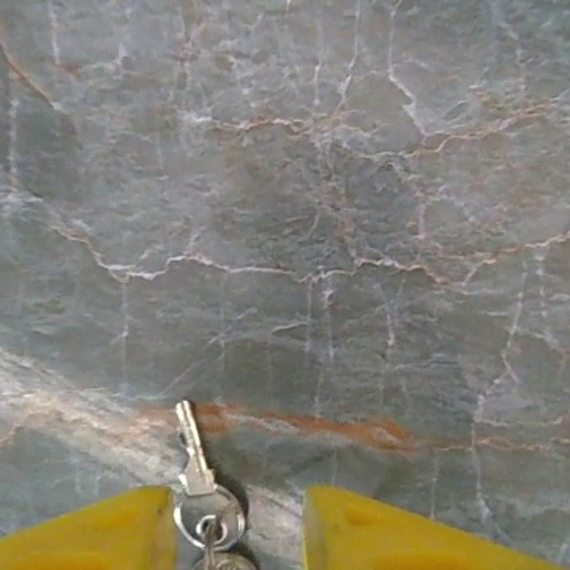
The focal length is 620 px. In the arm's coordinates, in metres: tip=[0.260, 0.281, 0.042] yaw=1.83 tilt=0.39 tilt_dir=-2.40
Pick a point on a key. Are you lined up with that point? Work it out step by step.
Key: at (193, 447)
Where the gripper would land: (264, 450)
Offset right in the picture ≈ -0.014 m
Offset up in the picture ≈ -0.001 m
Picture right, in the arm's axes = (cos(yaw), sin(yaw)) = (cos(1.83), sin(1.83)) = (-0.256, 0.967)
Picture up, in the arm's axes = (-sin(yaw), cos(yaw)) = (-0.967, -0.256)
Move = offset right × picture right + offset up × picture up = -0.014 × (-0.256, 0.967) + (-0.001) × (-0.967, -0.256) = (0.005, -0.013) m
Goal = tip + move = (0.260, 0.281) + (0.005, -0.013) = (0.265, 0.268) m
Length of the move = √(0.005² + (-0.013)²) = 0.014 m
Lined up (within 0.02 m)? 0.014 < 0.02, so yes
